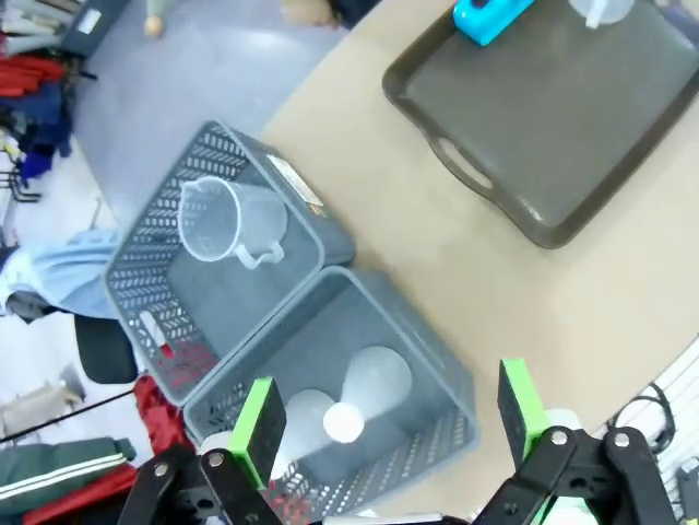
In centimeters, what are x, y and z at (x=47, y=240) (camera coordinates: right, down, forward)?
(-219.8, -20.6, 225.2)

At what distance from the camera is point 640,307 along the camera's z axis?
0.38m

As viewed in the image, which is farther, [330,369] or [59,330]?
[59,330]

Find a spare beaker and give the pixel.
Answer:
[224,219]

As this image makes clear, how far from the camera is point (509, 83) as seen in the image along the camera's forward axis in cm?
40.8

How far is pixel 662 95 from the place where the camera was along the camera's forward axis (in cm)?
34.0

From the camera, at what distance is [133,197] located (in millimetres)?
1867

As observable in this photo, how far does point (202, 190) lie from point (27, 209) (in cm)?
310.7

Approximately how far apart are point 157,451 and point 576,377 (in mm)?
1704

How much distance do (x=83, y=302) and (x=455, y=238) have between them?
4.421ft

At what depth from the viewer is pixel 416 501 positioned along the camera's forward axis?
50.2cm

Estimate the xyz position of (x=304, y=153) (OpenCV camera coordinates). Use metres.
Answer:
(-0.064, -0.152, 0.508)

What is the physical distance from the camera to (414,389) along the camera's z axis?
1.581 feet

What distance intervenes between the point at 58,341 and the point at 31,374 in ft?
2.76

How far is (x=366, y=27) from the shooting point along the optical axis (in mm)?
460

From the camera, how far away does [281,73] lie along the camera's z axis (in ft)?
4.95

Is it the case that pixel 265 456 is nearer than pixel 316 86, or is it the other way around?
pixel 265 456

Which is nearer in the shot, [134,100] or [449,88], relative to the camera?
[449,88]
